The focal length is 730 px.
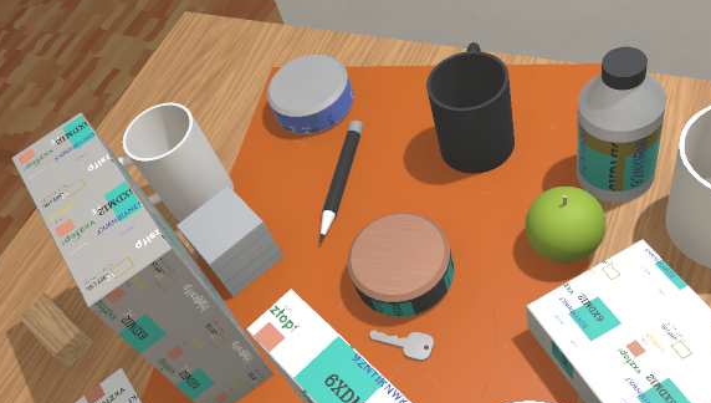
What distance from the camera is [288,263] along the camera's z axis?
0.66 meters

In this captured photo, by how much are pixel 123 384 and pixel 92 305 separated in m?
0.22

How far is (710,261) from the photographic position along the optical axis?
560mm

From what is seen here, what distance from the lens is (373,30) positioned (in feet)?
3.52

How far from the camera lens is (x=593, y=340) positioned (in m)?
0.51

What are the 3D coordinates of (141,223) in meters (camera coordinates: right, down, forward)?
(-0.136, 0.014, 0.457)

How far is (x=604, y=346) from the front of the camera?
506 mm

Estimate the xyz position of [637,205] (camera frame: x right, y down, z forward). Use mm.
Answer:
(231, 4, 611)

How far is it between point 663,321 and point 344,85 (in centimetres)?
36.9

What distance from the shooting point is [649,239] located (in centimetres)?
59.1

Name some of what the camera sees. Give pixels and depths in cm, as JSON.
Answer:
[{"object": "can", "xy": [400, 264], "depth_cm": 58.7}, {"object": "box", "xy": [138, 268], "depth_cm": 43.7}]

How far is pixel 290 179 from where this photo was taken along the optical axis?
715mm

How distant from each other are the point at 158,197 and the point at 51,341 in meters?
0.17

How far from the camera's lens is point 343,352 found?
403 millimetres
